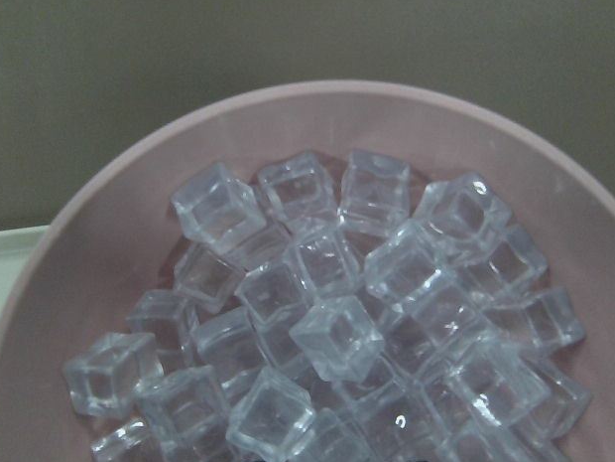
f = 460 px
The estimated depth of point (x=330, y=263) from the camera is 16.9 centimeters.
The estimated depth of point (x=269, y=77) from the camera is 23.0 centimeters.
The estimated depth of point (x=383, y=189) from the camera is 16.8 centimeters.
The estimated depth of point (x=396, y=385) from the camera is 16.9 centimeters.
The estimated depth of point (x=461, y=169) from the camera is 15.6 centimeters.
